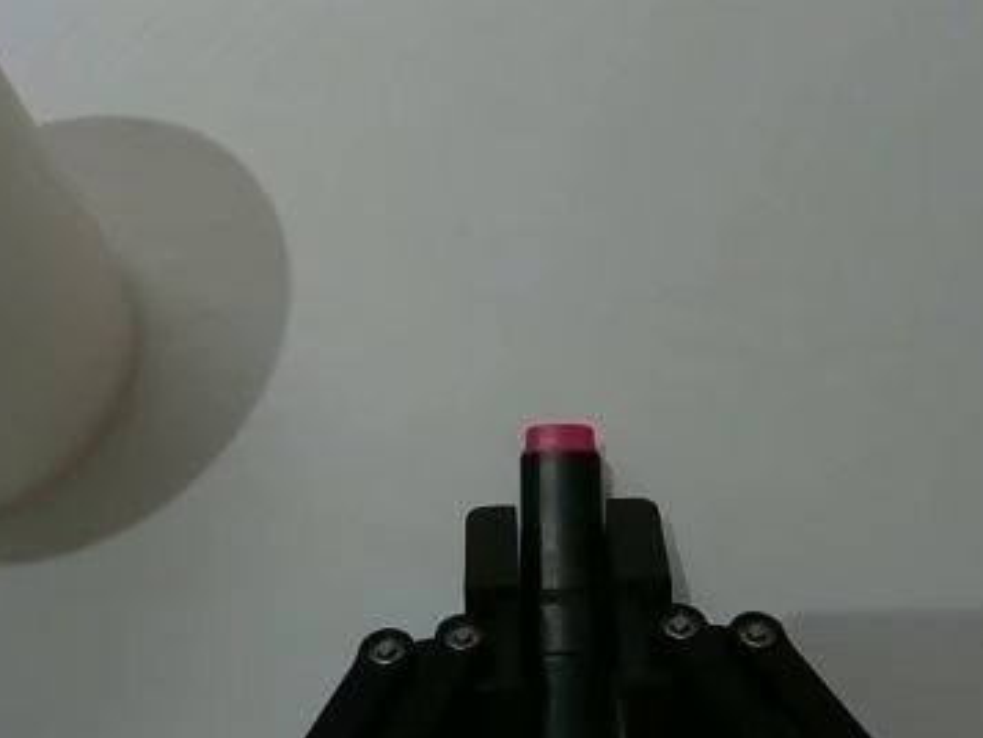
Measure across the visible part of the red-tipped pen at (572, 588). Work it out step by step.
True size ≈ 1.2 cm
Opposite edges: (525, 591), (607, 587)
Size in the image = √((607 - 525)² + (591 - 587)²) = 82 px
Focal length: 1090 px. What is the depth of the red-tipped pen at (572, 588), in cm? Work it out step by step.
Depth = focal length × true size / size in the image = 1090 × 1.2 / 82 = 16.0 cm
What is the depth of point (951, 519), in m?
0.185
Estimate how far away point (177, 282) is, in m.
0.216
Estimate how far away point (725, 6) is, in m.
0.237
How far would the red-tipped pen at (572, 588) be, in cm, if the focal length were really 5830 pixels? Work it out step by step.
Depth = focal length × true size / size in the image = 5830 × 1.2 / 82 = 85.3 cm
